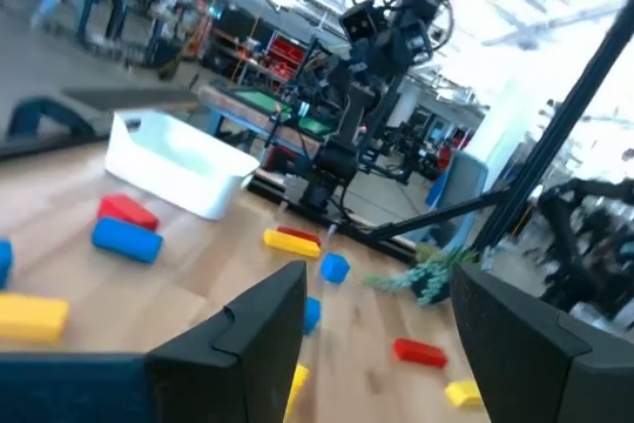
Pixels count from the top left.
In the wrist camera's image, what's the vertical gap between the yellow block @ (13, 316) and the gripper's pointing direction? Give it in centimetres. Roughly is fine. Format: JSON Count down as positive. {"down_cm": 10}
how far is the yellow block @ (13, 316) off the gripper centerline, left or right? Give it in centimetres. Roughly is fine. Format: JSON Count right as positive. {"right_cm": -24}
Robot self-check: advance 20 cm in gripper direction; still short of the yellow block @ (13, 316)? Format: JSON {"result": false}
